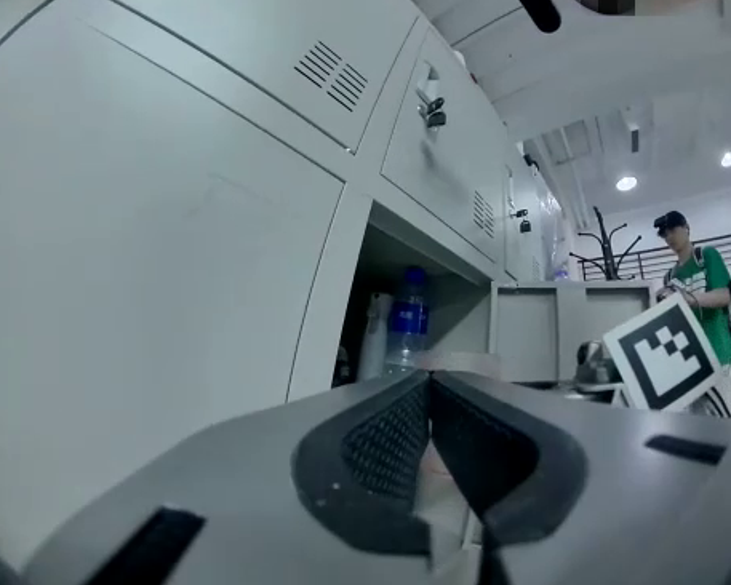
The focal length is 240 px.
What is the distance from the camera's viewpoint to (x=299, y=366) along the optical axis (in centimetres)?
16.0

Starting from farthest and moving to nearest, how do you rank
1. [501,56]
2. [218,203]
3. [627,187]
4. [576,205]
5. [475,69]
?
1. [576,205]
2. [627,187]
3. [475,69]
4. [501,56]
5. [218,203]

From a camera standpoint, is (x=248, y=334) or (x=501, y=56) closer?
(x=248, y=334)

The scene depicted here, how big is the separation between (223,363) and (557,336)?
1.226 feet

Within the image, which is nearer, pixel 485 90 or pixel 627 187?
pixel 485 90

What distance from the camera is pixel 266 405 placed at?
0.145 metres

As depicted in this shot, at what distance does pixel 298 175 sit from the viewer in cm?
16.2

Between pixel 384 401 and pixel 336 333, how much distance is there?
92mm

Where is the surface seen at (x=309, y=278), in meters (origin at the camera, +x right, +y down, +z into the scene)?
(-0.038, -0.009, 0.167)

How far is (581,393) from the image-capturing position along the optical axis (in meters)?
0.107

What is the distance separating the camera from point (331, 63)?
17.5 cm

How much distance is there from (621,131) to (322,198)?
18.361ft

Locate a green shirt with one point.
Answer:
[690, 270]

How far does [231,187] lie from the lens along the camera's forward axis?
13.6 cm

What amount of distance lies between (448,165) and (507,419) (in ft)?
1.033

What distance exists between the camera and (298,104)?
15.9 cm

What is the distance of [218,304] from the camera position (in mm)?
133

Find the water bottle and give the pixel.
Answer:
[405,318]

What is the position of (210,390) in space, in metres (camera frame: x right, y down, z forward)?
(-0.087, 0.056, 0.127)
